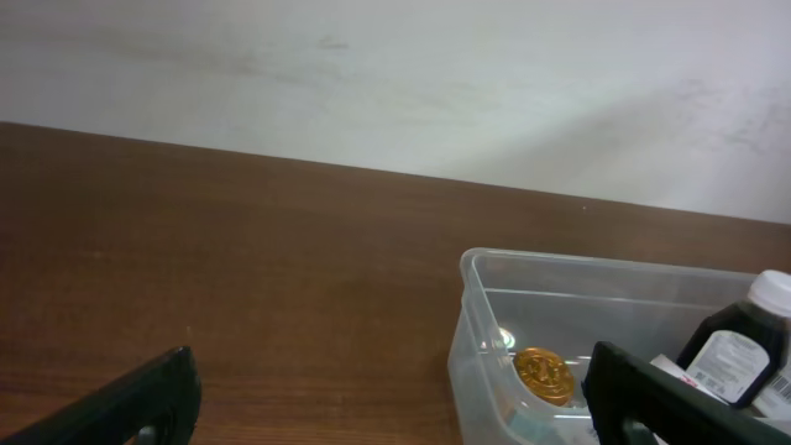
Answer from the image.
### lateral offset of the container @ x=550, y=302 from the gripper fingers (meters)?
right by 0.116

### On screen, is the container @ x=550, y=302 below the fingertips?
No

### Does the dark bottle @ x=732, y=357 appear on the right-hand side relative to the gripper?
Yes

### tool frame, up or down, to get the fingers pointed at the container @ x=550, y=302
down

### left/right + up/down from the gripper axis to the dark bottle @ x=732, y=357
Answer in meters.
right by 0.256 / down by 0.152

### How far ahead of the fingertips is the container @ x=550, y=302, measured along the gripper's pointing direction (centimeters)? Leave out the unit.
17.4

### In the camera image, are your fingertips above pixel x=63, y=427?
Yes

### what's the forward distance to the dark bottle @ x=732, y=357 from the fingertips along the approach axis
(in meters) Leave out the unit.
0.156

